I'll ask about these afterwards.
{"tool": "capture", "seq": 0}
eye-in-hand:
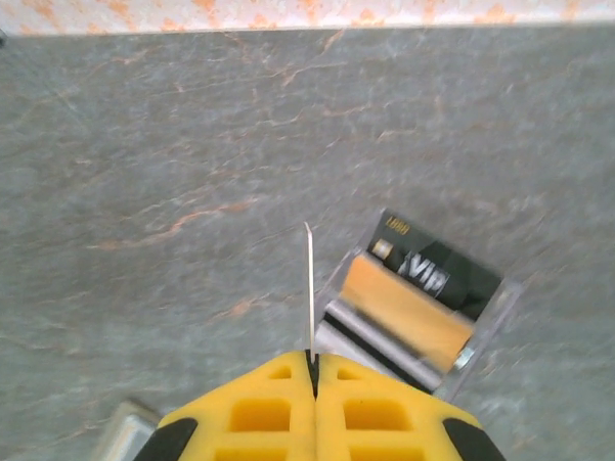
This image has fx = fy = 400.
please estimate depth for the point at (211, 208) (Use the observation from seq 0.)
15.4 in
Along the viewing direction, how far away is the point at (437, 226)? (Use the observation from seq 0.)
12.9 in
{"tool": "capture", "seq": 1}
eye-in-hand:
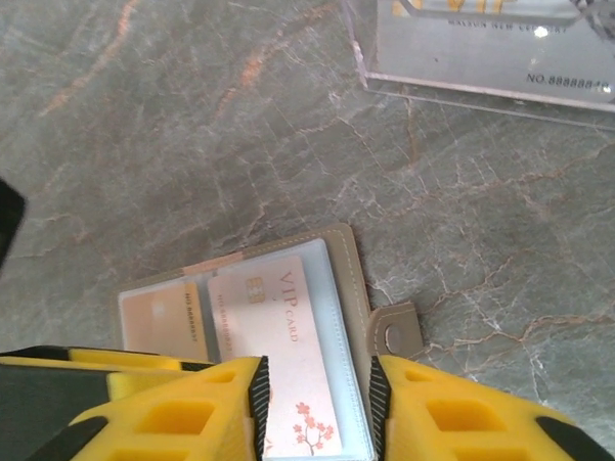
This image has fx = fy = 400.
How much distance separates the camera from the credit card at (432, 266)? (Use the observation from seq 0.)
10.1 in
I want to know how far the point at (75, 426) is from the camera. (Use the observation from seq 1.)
2.5 in
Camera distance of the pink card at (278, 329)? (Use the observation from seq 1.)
7.2 in
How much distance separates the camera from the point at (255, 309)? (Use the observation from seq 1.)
7.4 in
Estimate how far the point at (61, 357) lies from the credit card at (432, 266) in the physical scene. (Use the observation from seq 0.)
12.9 in
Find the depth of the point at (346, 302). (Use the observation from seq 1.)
7.0 in
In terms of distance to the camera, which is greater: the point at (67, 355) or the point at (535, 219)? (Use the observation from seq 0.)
The point at (67, 355)
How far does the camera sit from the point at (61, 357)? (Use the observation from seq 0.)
14.1 in
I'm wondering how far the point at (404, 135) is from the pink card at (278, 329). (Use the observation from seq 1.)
4.1 in
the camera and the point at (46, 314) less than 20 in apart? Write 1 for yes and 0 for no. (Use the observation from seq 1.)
1
